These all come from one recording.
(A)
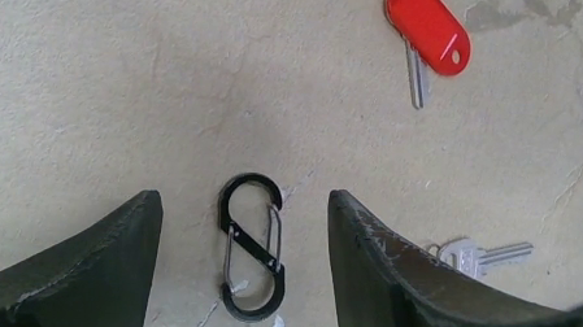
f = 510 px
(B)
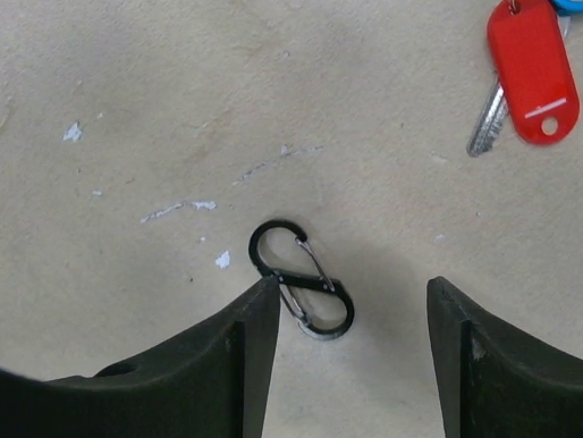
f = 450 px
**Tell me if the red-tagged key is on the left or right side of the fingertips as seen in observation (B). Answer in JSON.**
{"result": "right"}

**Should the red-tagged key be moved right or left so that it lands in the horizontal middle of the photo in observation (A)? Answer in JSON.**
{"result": "left"}

